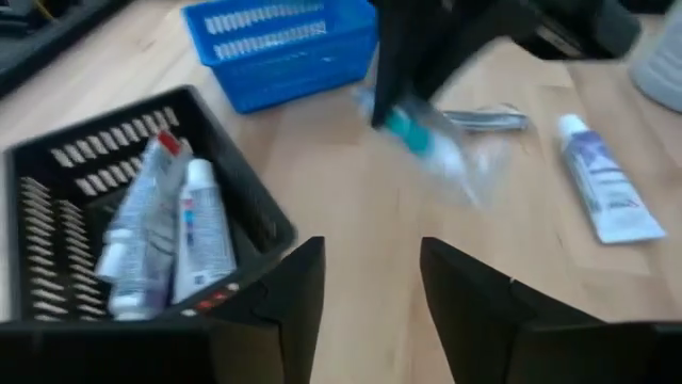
(1) Measuring sideways from the white tube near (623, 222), which edge of the frame, left or right, could a ruler reach only in the longest distance?
A. right
B. left
Solution: B
(2) If you had to point to where the white tube is, would you point right or left of centre?
A. left
B. right
Solution: B
